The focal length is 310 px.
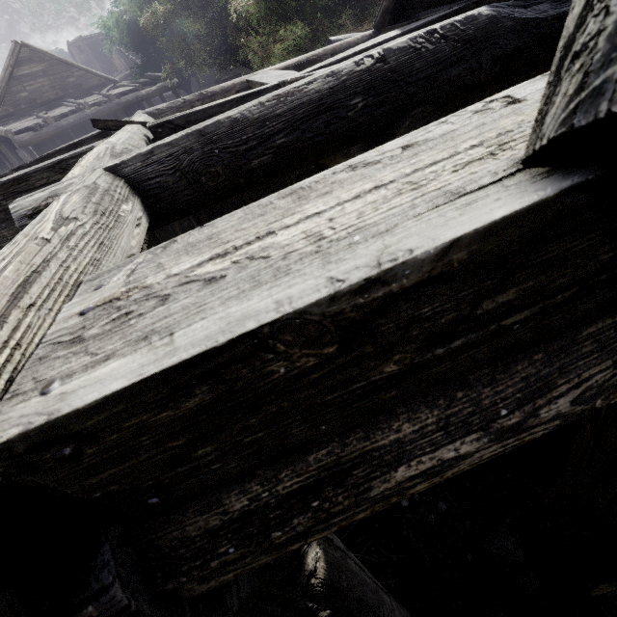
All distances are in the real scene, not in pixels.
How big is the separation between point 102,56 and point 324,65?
72.1 m

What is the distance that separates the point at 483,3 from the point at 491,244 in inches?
192

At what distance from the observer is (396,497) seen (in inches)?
30.0

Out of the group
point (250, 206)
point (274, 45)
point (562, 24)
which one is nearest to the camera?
point (250, 206)

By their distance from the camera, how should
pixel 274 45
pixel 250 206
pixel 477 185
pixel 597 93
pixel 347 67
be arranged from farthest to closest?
pixel 274 45 > pixel 347 67 > pixel 250 206 > pixel 477 185 > pixel 597 93

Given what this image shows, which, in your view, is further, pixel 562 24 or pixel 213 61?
pixel 213 61

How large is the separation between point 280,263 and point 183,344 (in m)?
0.20

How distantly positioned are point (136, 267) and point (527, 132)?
87 cm

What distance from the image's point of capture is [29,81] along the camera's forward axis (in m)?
18.4

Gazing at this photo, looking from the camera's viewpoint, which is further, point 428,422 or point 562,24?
point 562,24

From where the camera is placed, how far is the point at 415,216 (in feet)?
1.63

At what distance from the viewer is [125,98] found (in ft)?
66.6

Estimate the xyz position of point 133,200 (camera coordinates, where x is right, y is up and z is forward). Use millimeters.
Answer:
(-926, 574, 1633)

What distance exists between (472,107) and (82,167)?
7.45ft

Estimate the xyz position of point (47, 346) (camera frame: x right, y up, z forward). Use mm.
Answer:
(-484, -71, 572)

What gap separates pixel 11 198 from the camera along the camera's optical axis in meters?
3.35

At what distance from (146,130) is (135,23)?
118 ft

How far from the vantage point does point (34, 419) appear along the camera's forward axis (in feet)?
1.36

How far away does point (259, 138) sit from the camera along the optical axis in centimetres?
175

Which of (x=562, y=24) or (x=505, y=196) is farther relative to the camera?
(x=562, y=24)

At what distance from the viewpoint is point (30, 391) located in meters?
0.47

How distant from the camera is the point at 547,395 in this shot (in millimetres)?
711

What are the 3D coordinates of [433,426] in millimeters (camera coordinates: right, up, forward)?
(281, -266, 694)
